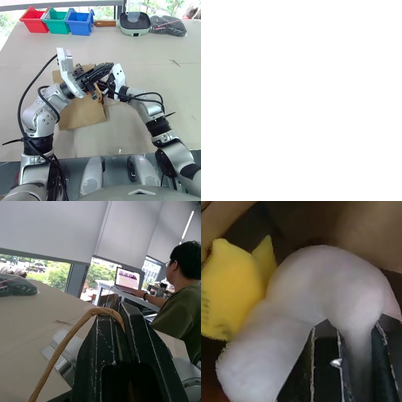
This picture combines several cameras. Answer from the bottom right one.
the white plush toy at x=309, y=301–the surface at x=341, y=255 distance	1.9 centimetres
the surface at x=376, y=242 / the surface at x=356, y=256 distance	0.9 centimetres
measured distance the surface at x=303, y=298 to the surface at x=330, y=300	1.0 centimetres
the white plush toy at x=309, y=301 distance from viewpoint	9.8 centimetres
